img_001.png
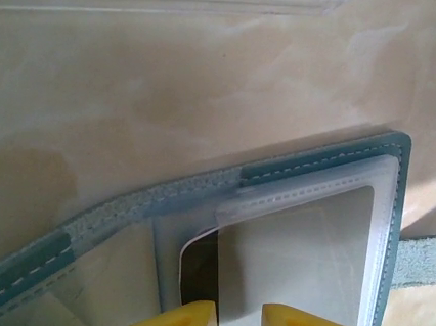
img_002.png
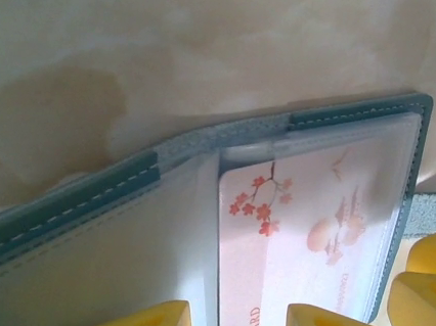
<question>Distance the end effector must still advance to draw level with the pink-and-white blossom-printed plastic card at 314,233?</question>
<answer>3.7 cm</answer>
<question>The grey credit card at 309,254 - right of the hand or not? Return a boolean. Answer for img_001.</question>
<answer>true</answer>
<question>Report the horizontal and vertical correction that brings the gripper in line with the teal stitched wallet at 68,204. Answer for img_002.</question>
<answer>3.2 cm left and 3.4 cm up</answer>
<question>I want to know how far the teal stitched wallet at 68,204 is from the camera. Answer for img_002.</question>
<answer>7.6 cm</answer>
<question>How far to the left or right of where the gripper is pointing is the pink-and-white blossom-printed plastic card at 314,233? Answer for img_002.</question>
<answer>2.4 cm right</answer>
